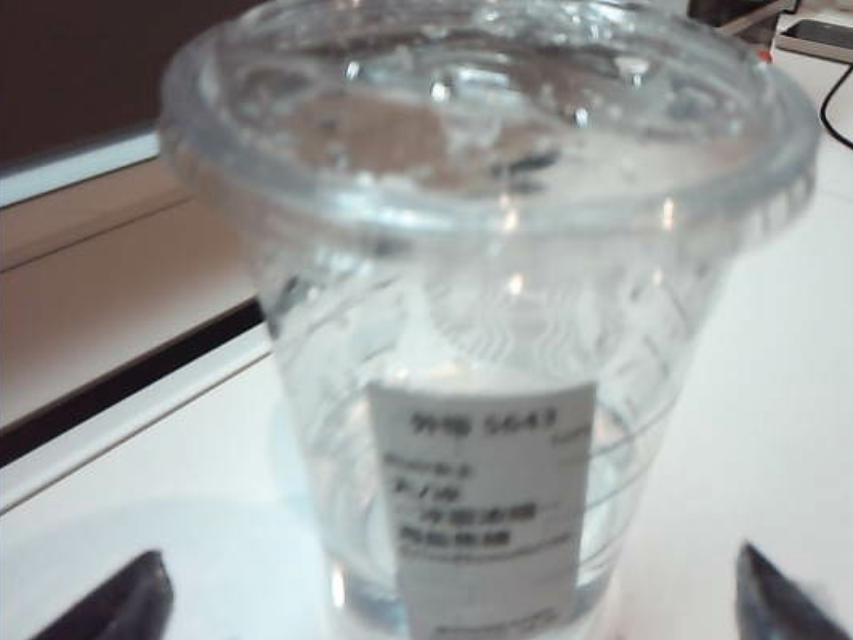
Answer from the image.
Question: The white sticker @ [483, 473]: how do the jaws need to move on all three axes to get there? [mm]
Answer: 4 mm to the right, 5 mm up and 13 mm forward.

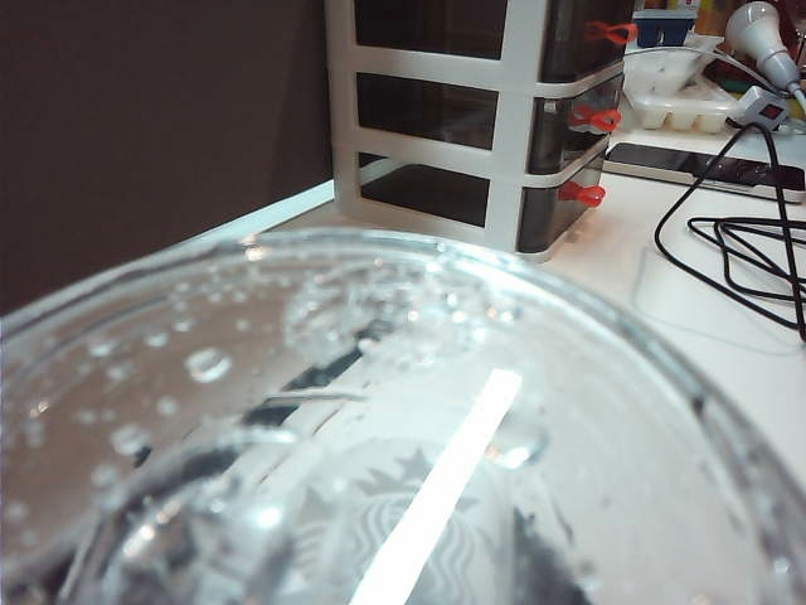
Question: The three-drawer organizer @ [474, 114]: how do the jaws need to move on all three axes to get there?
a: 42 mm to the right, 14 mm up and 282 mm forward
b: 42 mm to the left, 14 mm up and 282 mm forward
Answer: a

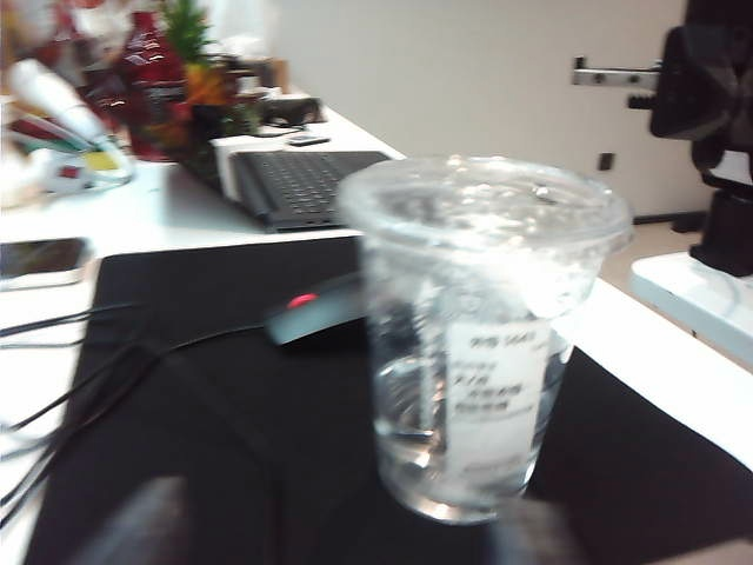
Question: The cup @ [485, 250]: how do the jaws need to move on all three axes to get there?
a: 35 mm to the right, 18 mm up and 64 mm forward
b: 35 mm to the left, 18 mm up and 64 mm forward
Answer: a

